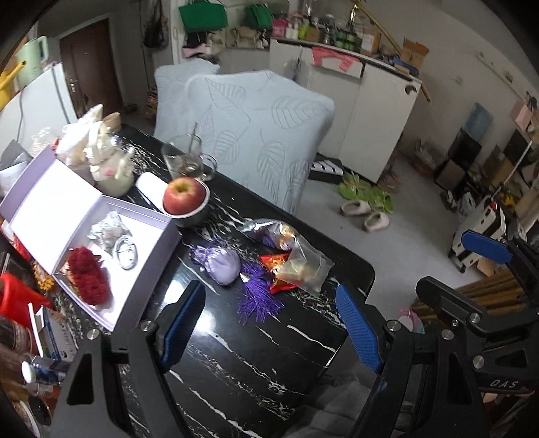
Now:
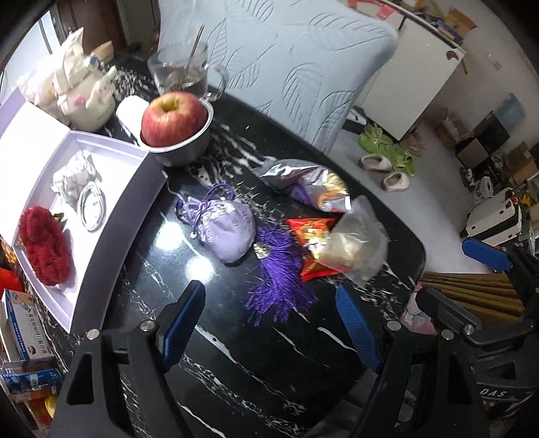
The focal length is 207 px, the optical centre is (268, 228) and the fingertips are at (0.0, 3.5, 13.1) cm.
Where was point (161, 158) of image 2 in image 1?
[177, 222]
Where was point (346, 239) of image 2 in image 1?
[293, 262]
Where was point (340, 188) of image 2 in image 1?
[290, 234]
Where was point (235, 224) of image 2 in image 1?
[227, 260]
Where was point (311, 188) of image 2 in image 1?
[273, 236]
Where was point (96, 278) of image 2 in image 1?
[135, 299]
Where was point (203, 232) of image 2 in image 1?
[208, 266]
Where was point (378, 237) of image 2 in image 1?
[318, 260]
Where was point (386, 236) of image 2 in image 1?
[325, 259]
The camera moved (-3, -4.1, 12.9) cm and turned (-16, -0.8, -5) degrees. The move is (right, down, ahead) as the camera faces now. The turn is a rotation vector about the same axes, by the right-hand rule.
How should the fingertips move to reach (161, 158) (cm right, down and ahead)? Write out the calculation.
Same point in image 1: (177, 222)
Lens distortion: too large to triangulate
Depth by eye ≈ 21.2 cm
Right of the camera ≈ -12.6 cm
Down from the camera ≈ -8.2 cm
Offset = (right, down, depth) - fingertips = (-12.6, -8.2, 21.2) - (0.0, 3.5, 13.1) = (-12.6, -11.7, 8.1) cm
Would closing now pinch that exact spot? no
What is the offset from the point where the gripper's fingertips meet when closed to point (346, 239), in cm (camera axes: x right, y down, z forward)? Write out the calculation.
Same point in image 1: (293, 262)
Lens distortion: too large to triangulate
Depth by eye ≈ 18.1 cm
Right of the camera ≈ 7.2 cm
Down from the camera ≈ 1.0 cm
Offset = (right, down, depth) - fingertips = (7.2, 1.0, 18.1) - (0.0, 3.5, 13.1) = (7.2, -2.5, 5.0) cm
Would closing now pinch that exact spot? no
